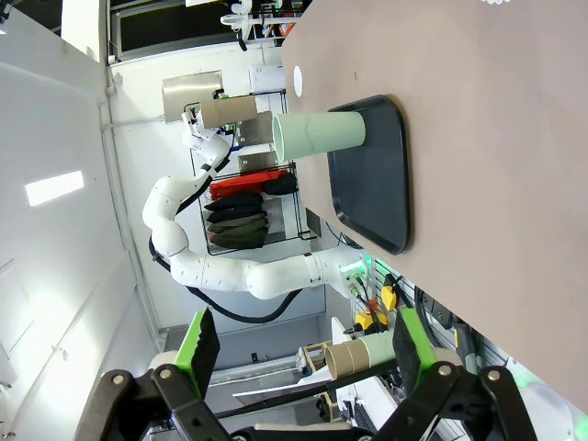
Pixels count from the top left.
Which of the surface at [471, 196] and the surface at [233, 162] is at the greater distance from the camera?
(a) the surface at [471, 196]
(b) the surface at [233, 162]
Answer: (b)
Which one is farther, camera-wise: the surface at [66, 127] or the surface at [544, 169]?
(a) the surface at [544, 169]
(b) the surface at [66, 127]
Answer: (b)
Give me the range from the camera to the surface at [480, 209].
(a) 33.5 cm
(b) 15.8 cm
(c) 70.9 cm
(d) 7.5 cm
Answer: (a)
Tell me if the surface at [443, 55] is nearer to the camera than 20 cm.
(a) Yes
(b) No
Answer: (b)
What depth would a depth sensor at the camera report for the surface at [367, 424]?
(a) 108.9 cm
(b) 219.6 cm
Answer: (a)
